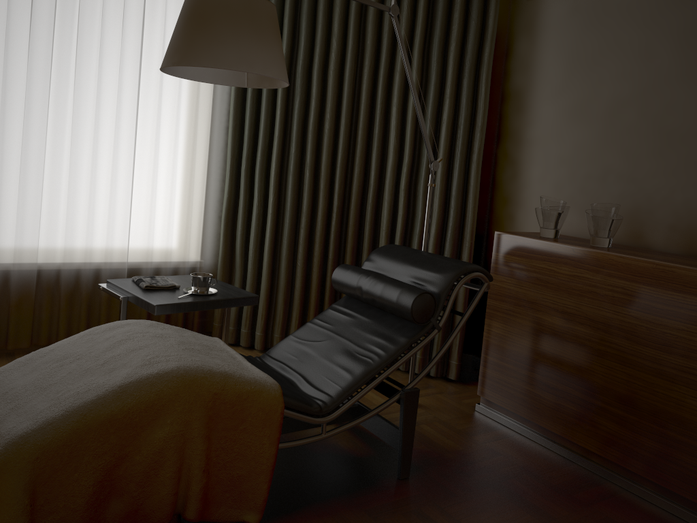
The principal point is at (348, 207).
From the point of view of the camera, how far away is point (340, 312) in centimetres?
259

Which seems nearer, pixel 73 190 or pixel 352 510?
pixel 352 510

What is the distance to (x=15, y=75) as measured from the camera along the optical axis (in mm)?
3028

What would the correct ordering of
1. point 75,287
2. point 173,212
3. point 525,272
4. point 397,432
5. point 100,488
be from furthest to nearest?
point 173,212 > point 75,287 > point 525,272 > point 397,432 > point 100,488

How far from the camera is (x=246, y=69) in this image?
1943 mm

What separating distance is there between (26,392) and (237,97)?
7.14 ft

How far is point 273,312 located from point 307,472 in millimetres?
1448

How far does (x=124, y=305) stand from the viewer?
260 cm

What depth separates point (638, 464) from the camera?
7.46ft

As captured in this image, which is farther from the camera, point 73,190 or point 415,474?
point 73,190

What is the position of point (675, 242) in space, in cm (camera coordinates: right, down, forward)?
(143, 15, 263)

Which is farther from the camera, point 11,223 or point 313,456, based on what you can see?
point 11,223

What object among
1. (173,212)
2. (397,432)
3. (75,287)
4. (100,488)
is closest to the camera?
(100,488)

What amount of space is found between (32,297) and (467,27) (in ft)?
9.02

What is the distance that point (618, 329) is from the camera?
236 centimetres

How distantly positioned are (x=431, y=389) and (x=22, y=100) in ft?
8.51

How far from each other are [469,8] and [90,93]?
6.93 ft

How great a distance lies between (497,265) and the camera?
2.88 m

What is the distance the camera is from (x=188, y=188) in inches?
140

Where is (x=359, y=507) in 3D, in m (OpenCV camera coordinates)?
(0.04, 1.01, 2.03)

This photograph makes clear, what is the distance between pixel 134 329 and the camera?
2.08 m

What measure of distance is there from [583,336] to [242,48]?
5.79 ft

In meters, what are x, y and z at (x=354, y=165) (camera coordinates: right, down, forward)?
(0.03, -0.25, 3.50)
